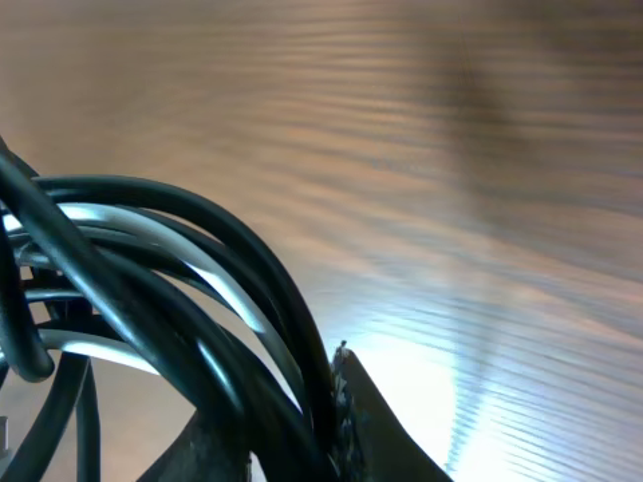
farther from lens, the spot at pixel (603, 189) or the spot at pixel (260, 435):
The spot at pixel (603, 189)
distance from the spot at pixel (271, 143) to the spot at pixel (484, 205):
0.123 m
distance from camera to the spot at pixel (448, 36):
0.210 m
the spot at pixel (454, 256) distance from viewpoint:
0.212 m
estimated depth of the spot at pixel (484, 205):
0.205 m
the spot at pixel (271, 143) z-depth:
0.257 m
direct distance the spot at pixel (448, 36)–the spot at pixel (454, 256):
0.104 m
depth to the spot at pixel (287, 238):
0.254 m
